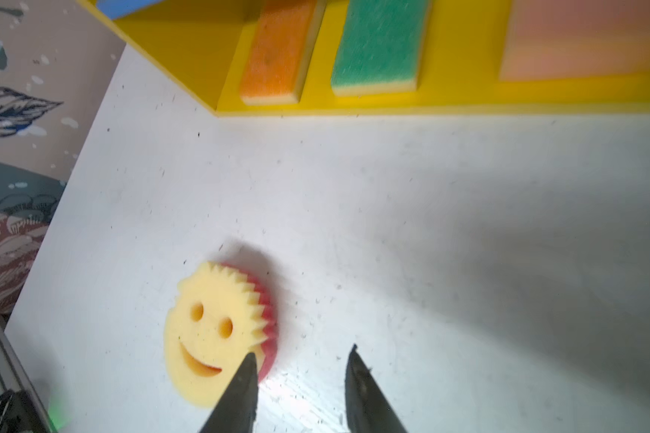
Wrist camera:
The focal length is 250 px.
What's the lateral misalignment of the smiley-face sponge at pixel <221, 324> relative to the jaws, in cm? Digits only. Use signs: + is right.
-6.3

Tell me the sideways distance I'd have to cover to line up with the salmon sponge at pixel <288, 24>. Answer in cm. Digits only. Positive means right.
-0.9

Along the gripper's forward direction, how far do the fingertips have left to the salmon sponge at pixel <288, 24>, in cm? Digits only.
25.0

What's the depth to the smiley-face sponge at pixel <221, 324>, in cm? Digits only.
20.6

